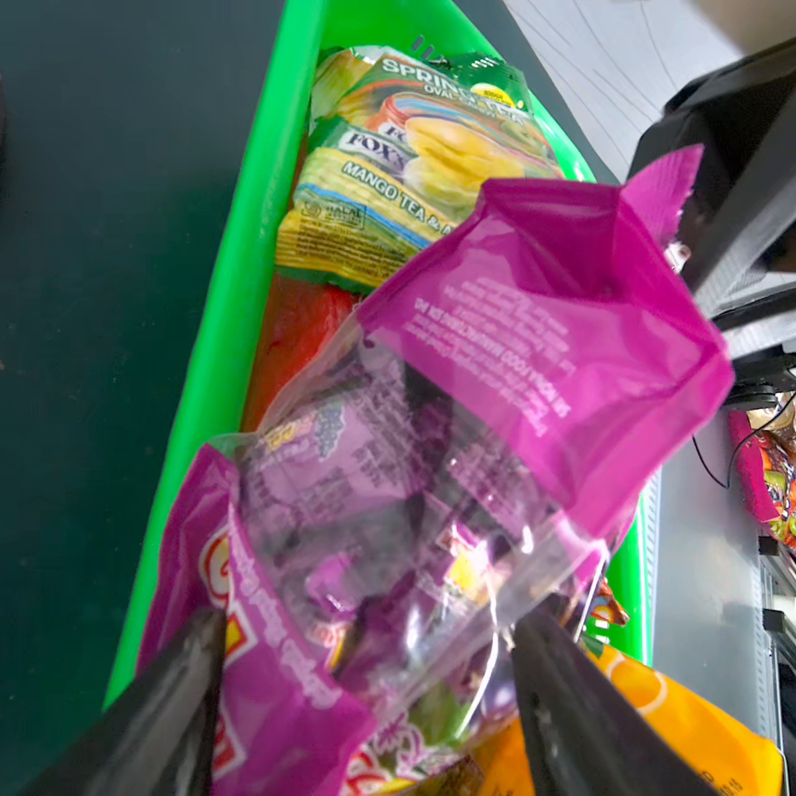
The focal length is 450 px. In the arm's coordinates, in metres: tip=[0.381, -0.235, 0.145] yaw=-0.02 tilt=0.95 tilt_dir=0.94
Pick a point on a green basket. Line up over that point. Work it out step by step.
Green basket: pixel (204, 404)
Going straight down, the gripper lands at: (184, 575)
Offset right in the image ~ -0.025 m (as if seen from straight overhead; perspective puts the point's pixel right of the landing spot)
Offset up in the image ~ 0.053 m
Image right, in the arm's axes = (cos(yaw), sin(yaw)) = (cos(-0.02), sin(-0.02)) = (1.000, -0.020)
Image up, in the arm's axes = (-sin(yaw), cos(yaw)) = (0.020, 1.000)
Move = offset right * image right + offset up * image up = -0.025 * (1.000, -0.020) + 0.053 * (0.020, 1.000) = (-0.024, 0.053) m
Target = tip + move = (0.381, -0.235) + (-0.024, 0.053) = (0.357, -0.182) m
Distance to move = sqrt((-0.024)**2 + 0.053**2) = 0.058 m
Lined up before the move (within 0.02 m)? 0.058 >= 0.02, so no
